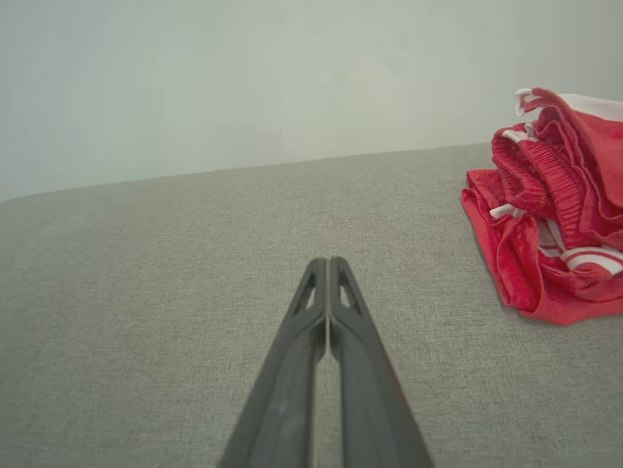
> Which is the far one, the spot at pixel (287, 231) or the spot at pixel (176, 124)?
The more distant is the spot at pixel (176, 124).
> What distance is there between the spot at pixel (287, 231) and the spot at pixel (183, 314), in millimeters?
My estimate is 107 millimeters.
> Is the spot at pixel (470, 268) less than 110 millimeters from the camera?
No
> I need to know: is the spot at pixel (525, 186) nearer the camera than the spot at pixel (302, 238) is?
Yes
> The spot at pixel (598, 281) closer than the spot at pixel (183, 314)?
Yes
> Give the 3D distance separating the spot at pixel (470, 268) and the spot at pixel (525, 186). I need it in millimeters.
Just about 66 millimeters.
